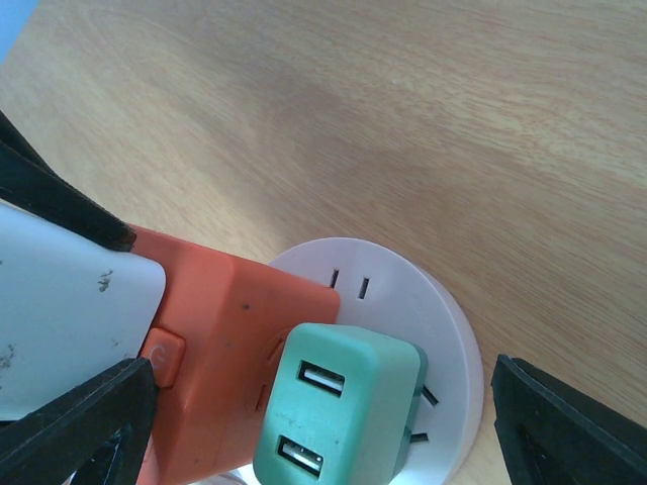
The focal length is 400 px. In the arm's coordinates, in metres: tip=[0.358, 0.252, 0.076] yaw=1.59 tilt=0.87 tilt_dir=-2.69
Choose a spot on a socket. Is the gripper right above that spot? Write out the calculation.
Socket: pixel (391, 297)
Spot straight below the gripper: (323, 380)
Error right in the image: about 0.005 m
Error up in the image: about 0.026 m
Image right, in the arm's axes = (cos(yaw), sin(yaw)) = (cos(1.59), sin(1.59)) = (-0.019, 1.000)
Image up, in the arm's axes = (-sin(yaw), cos(yaw)) = (-1.000, -0.019)
Move = error right * image right + error up * image up = 0.005 * (-0.019, 1.000) + 0.026 * (-1.000, -0.019) = (-0.026, 0.005) m
New position = tip + move = (0.358, 0.252) + (-0.026, 0.005) = (0.332, 0.257) m
Length of the move = sqrt((-0.026)^2 + 0.005^2) = 0.026 m
Lined up (within 0.02 m)? 0.026 >= 0.02, so no
